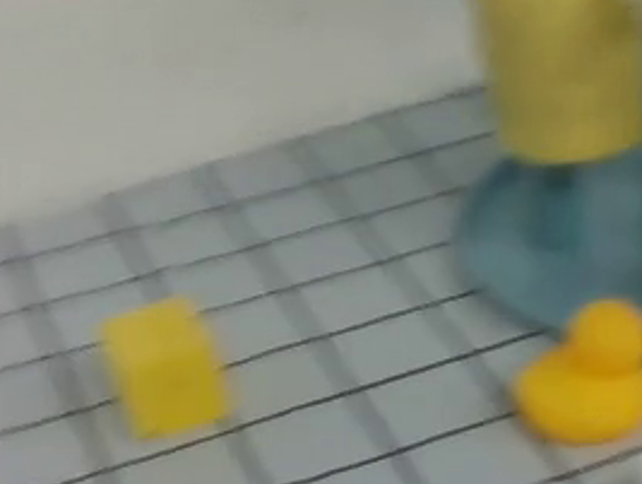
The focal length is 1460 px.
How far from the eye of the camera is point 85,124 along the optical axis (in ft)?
2.29

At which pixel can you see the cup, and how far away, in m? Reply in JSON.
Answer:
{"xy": [559, 20], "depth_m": 0.535}

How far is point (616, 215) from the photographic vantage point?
0.63 metres

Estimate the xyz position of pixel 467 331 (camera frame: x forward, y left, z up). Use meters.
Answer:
(0.576, -0.058, -0.035)

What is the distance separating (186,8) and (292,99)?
72mm

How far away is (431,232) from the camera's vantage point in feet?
2.12

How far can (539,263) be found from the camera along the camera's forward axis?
0.61 meters

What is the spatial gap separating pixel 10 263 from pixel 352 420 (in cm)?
20.5

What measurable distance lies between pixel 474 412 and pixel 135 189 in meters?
0.25

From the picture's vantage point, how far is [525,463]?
50.2cm

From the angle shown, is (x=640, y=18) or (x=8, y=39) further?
(x=8, y=39)

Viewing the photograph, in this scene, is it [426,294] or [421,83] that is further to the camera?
[421,83]

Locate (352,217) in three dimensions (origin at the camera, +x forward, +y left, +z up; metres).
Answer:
(0.666, -0.014, 0.011)

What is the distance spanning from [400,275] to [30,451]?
0.557 ft

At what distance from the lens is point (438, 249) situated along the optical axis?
632 mm

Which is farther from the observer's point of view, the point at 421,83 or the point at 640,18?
the point at 421,83

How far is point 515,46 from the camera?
1.788 feet

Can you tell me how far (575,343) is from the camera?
501 mm
